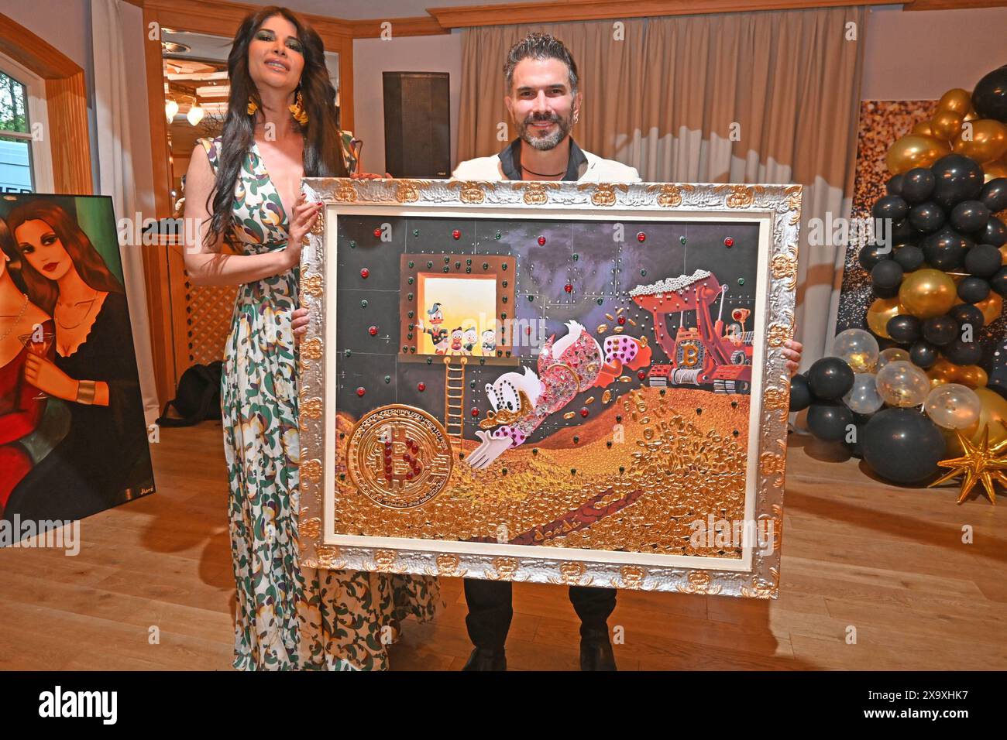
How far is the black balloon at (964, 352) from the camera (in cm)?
376.8
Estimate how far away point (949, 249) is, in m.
3.68
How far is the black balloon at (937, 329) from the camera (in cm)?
369.1
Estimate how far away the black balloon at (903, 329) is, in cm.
386.7
